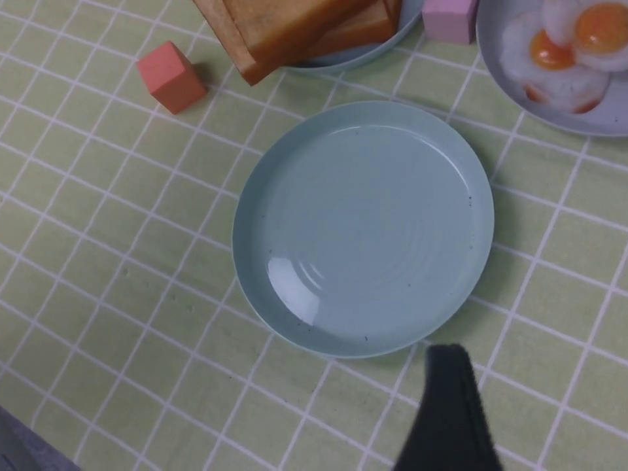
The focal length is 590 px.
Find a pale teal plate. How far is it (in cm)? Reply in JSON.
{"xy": [366, 218], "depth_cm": 42.6}
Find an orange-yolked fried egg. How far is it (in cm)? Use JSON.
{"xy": [560, 82], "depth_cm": 41.1}
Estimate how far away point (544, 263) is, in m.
0.386
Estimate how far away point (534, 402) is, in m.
0.364
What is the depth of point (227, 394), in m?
0.418
